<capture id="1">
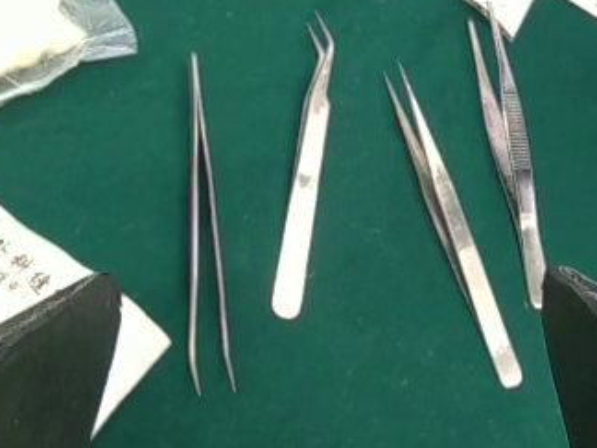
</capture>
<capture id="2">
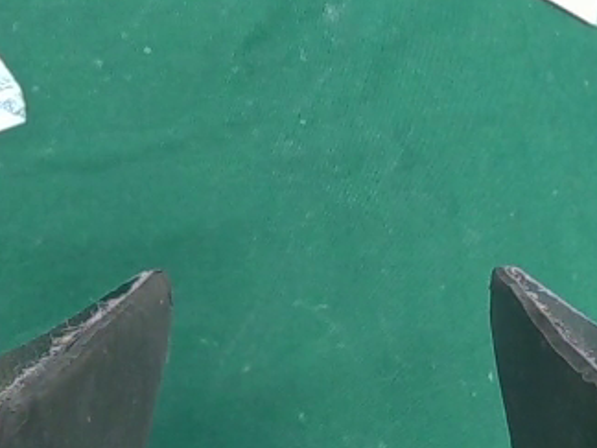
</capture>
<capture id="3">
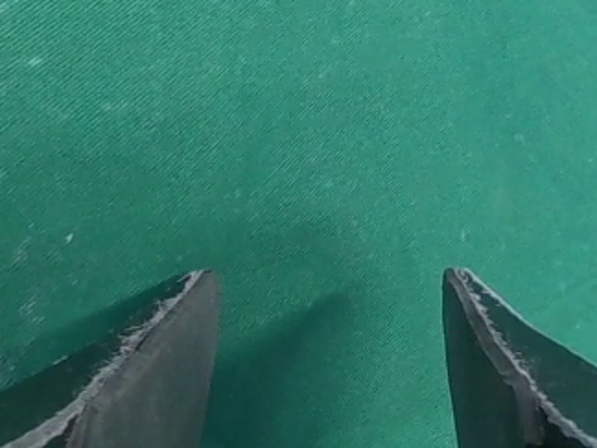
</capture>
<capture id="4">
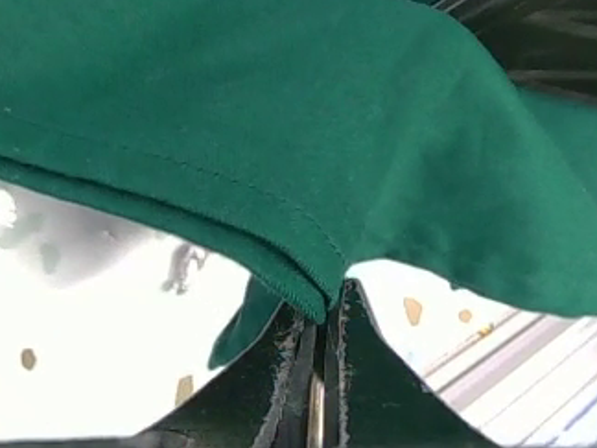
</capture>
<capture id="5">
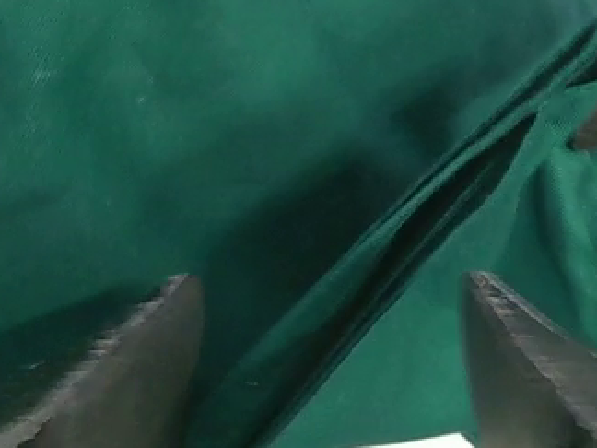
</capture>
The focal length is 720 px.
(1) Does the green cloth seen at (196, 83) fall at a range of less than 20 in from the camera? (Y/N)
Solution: Y
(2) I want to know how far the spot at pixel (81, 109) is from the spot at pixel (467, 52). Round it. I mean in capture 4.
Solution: about 3 in
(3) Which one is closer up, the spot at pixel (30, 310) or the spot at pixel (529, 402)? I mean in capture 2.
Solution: the spot at pixel (529, 402)
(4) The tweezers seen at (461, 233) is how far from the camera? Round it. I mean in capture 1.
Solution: about 11 in
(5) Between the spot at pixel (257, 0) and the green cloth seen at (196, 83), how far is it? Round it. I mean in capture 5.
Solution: about 1 in
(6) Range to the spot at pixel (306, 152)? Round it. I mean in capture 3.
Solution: about 7 in
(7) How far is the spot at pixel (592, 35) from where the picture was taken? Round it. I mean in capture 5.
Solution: about 7 in
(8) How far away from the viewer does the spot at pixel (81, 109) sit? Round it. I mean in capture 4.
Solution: about 5 in
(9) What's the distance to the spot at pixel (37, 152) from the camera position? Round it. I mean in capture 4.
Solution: about 5 in
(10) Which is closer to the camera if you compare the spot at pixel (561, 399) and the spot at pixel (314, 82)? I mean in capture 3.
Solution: the spot at pixel (561, 399)
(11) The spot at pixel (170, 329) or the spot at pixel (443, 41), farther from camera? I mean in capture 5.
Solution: the spot at pixel (443, 41)
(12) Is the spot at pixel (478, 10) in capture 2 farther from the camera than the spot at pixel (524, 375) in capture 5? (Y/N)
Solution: Y
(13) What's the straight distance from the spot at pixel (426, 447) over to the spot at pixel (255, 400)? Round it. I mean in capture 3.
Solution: about 2 in
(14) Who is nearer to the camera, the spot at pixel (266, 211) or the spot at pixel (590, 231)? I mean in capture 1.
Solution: the spot at pixel (266, 211)
